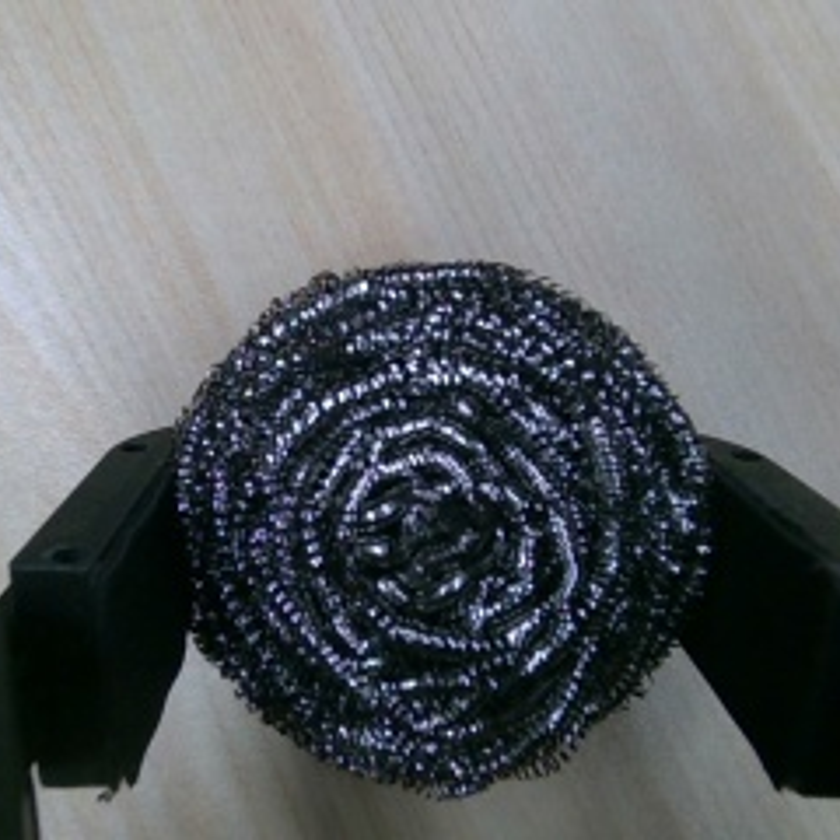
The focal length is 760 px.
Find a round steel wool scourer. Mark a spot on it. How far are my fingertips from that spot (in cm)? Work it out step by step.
Where the fingertips would meet: at (412, 463), depth ≈ 11.2 cm
Round steel wool scourer: at (442, 467), depth ≈ 7.2 cm
Ahead = object depth − fingertip depth = 7.2 − 11.2 = -4.0 cm
Right of the fingertips ≈ 0.0 cm
Down from the fingertips ≈ -0.2 cm
Straight-line distance = √(ahead² + right² + down²) = √((-4.0)² + 0.0² + (-0.2)²) = 4.0 cm
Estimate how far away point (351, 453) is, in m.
0.073
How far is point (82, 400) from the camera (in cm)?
11.5
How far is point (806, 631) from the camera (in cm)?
6.8
